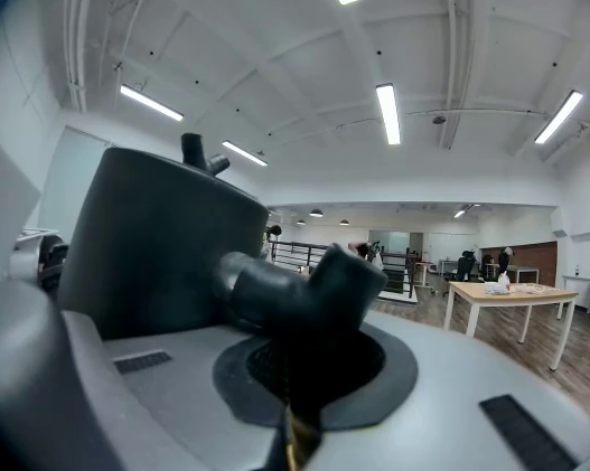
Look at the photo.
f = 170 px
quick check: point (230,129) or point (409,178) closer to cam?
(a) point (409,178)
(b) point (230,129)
(a)
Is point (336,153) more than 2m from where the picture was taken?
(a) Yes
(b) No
(a)
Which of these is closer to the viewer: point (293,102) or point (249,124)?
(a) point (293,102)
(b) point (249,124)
(a)
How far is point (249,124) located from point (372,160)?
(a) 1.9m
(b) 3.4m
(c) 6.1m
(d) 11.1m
(b)
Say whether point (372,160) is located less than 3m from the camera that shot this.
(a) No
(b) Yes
(a)
